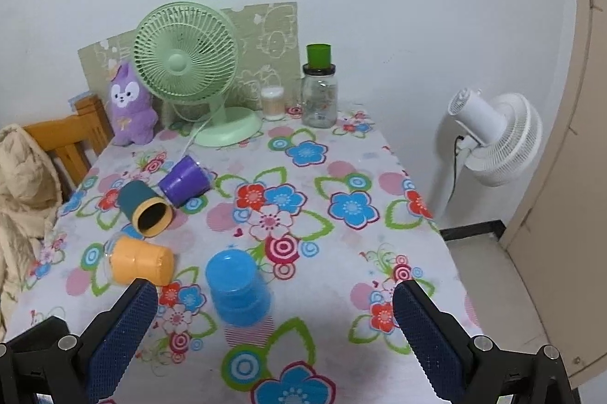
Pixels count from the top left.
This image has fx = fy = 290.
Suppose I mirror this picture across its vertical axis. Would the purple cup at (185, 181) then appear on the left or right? Right
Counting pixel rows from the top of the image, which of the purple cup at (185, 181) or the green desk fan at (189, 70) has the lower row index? The green desk fan
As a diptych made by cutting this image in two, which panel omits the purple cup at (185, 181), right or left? Right
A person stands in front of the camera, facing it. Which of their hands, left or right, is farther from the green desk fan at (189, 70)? Left
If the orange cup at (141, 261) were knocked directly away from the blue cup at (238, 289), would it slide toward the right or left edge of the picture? Left
